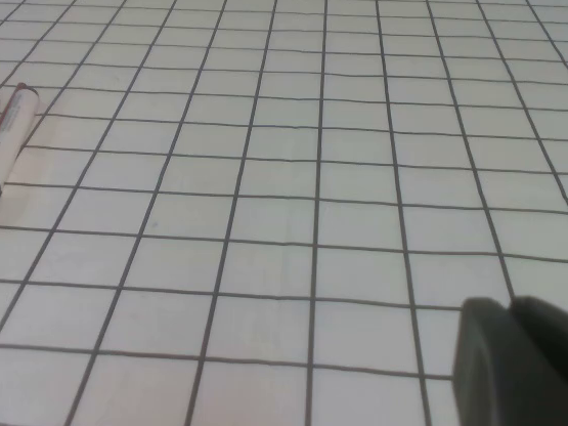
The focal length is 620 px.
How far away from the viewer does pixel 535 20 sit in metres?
0.567

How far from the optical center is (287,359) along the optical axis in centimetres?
27.2

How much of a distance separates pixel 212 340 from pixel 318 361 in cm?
4.9

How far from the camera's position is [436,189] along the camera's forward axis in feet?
1.215

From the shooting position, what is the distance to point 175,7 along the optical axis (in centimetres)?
58.4

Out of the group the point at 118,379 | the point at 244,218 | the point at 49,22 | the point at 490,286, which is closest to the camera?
the point at 118,379

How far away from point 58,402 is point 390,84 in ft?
1.077

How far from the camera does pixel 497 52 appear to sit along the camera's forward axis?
1.689 ft

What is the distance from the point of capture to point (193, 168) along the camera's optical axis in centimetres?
38.5

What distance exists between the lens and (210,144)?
0.406 metres

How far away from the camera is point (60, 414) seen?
0.819ft

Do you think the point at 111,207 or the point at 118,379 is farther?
the point at 111,207

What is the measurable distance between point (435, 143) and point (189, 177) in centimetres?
16.1

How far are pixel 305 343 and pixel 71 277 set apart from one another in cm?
12.4

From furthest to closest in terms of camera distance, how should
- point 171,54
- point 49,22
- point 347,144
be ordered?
point 49,22
point 171,54
point 347,144

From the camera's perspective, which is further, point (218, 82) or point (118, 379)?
point (218, 82)

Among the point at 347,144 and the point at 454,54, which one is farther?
the point at 454,54

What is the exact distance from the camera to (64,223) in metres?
0.343

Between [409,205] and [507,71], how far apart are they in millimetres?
197

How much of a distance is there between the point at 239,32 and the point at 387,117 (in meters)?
0.179

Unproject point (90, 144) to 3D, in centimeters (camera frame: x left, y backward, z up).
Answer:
(12.7, -40.4, 4.5)

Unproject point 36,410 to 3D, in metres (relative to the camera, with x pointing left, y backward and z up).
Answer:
(0.101, -0.251, -0.081)

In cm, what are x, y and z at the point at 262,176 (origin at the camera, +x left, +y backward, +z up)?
(1.3, -37.9, 2.2)
